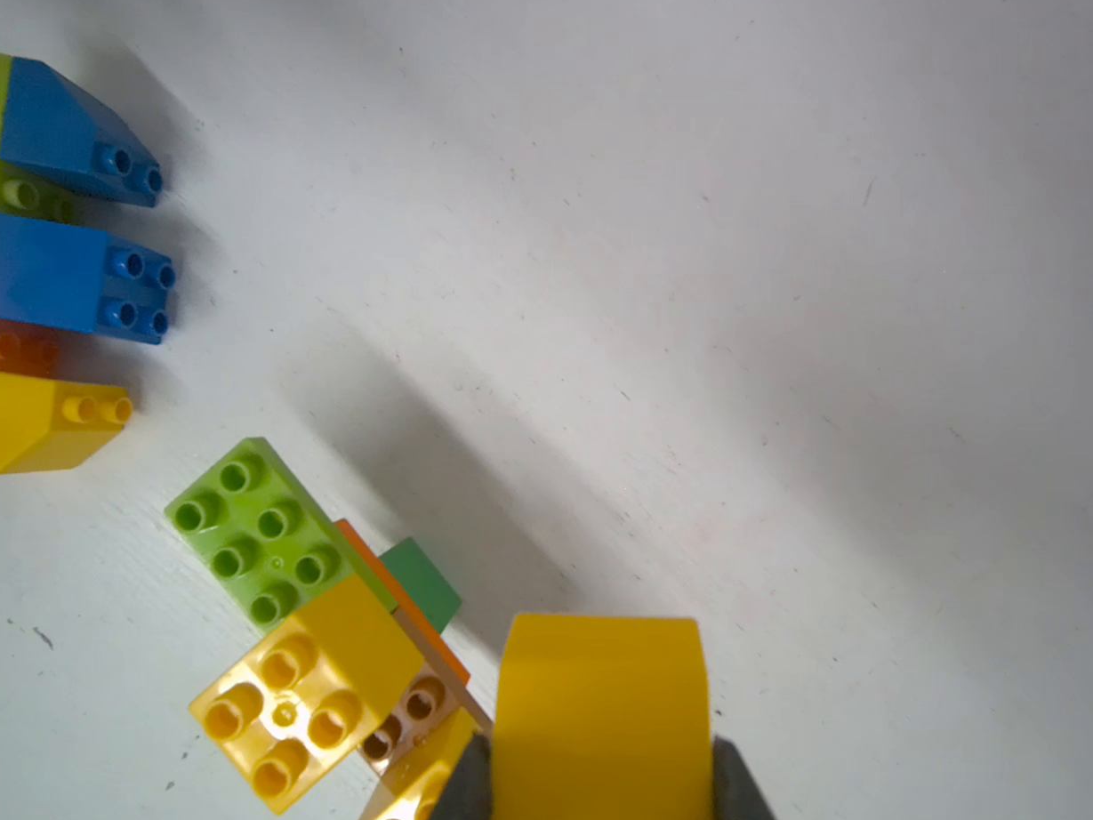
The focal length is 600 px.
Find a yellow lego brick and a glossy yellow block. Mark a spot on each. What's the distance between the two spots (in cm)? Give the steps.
Yellow lego brick: pixel (315, 687), depth ≈ 13.7 cm
Glossy yellow block: pixel (36, 424), depth ≈ 19.4 cm
Difference across the image ≈ 13.1 cm
Depth difference = 19.4 − 13.7 = 5.7 cm
Straight-line distance = √(difference across the image² + depth difference²) = √(13.1² + 5.7²) = 14.3 cm
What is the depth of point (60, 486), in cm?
22.5
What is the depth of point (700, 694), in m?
0.085
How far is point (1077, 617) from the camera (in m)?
0.247
